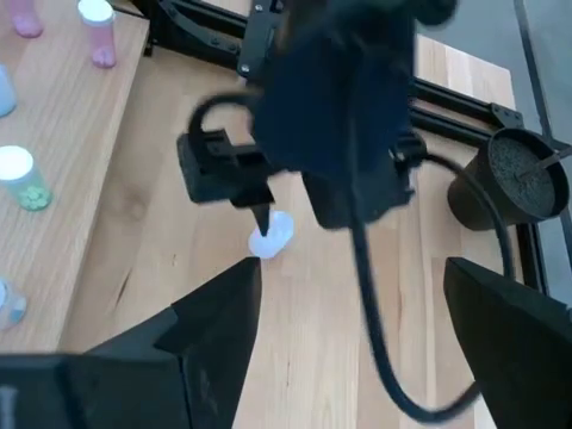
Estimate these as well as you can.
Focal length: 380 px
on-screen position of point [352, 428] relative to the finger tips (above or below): Below.
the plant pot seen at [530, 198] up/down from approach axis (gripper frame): 8.8cm down.
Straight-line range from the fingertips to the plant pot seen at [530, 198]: 43.0cm.
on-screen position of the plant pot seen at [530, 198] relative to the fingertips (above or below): Above.
